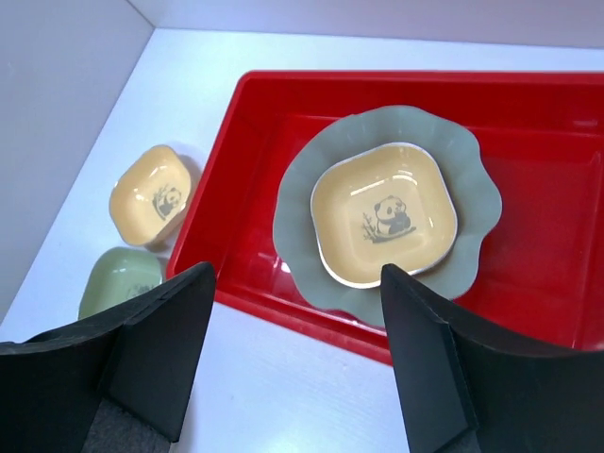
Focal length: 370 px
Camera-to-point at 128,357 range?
81mm.

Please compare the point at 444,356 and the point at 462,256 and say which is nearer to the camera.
The point at 444,356.

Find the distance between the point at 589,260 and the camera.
334mm.

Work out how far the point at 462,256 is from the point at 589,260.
119mm.

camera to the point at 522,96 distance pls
351mm.

